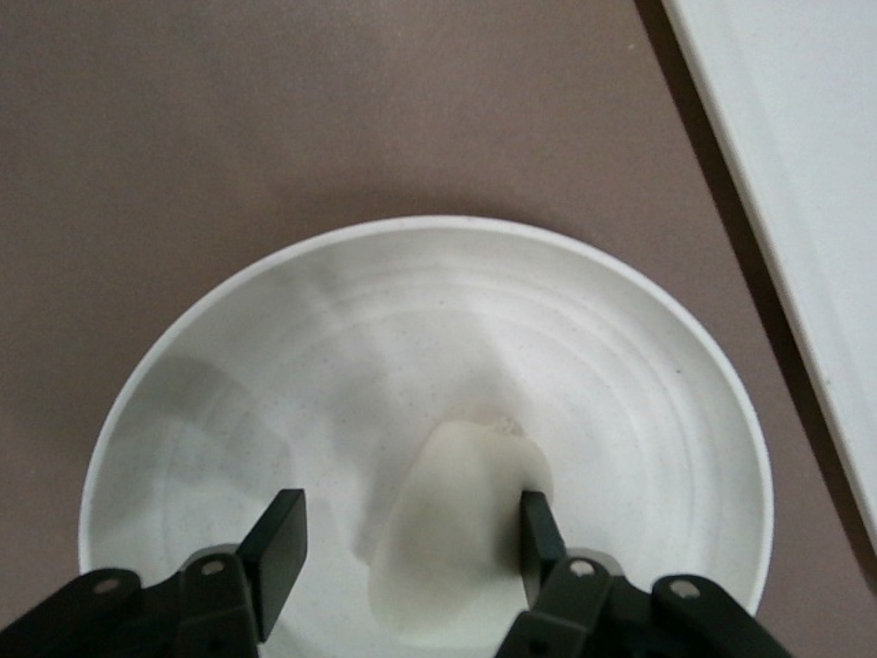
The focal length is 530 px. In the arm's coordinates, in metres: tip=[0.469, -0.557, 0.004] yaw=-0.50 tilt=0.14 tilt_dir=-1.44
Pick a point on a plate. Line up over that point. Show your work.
Plate: at (311, 373)
Where the gripper would land: (409, 535)
Gap right in the picture ~ -0.027 m
Gap up in the picture ~ 0.051 m
Picture right, in the arm's axes = (cos(yaw), sin(yaw)) = (cos(-0.50), sin(-0.50)) = (0.878, -0.479)
Picture up, in the arm's axes = (-sin(yaw), cos(yaw)) = (0.479, 0.878)
Move = gap right * picture right + gap up * picture up = -0.027 * (0.878, -0.479) + 0.051 * (0.479, 0.878) = (0.001, 0.058) m
Target = tip + move = (0.469, -0.557) + (0.001, 0.058) = (0.470, -0.499) m
Length of the move = sqrt(0.001**2 + 0.058**2) = 0.058 m
Already lined up (within 0.02 m)? 0.058 >= 0.02, so no
